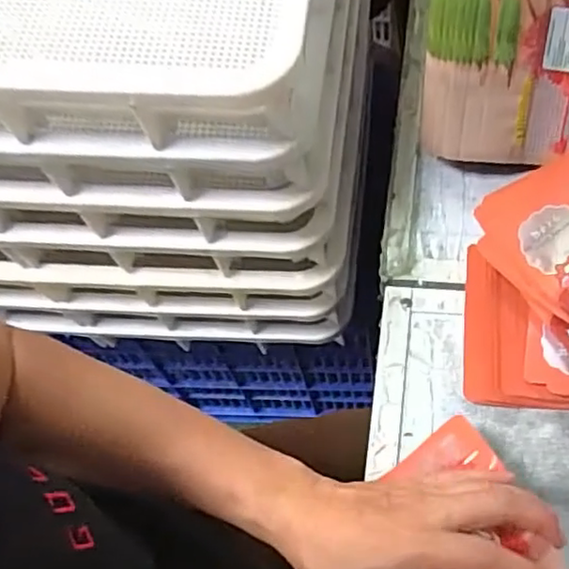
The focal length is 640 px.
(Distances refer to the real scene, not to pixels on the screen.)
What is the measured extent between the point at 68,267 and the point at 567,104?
52.4cm

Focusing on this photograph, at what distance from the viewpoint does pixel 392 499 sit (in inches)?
14.13

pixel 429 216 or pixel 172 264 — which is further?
pixel 172 264

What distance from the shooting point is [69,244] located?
67.1 centimetres

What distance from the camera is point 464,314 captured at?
1.859ft

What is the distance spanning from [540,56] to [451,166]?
128mm

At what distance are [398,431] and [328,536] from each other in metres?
0.19

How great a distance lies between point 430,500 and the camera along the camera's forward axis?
0.35 metres

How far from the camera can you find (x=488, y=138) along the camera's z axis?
1.992 feet

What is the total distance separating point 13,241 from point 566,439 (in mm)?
543

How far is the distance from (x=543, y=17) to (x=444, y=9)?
0.09m

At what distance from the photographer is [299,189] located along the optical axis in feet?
1.89

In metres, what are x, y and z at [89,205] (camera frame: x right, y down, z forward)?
(-0.156, -0.061, 0.612)

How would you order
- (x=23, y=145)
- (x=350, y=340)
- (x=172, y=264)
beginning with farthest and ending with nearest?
(x=350, y=340)
(x=172, y=264)
(x=23, y=145)

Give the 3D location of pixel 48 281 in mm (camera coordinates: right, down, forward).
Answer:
(-232, 5, 737)

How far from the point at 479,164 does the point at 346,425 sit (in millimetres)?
302

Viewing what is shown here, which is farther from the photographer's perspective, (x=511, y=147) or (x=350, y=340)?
(x=350, y=340)

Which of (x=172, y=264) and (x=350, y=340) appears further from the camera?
(x=350, y=340)

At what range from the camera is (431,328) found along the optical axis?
56.9 centimetres

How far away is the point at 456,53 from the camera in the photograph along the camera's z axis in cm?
59.5

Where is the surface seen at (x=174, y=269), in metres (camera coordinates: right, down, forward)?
(-0.104, -0.010, 0.705)

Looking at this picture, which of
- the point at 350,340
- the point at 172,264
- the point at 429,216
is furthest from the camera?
the point at 350,340

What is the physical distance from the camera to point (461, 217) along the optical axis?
2.039 feet
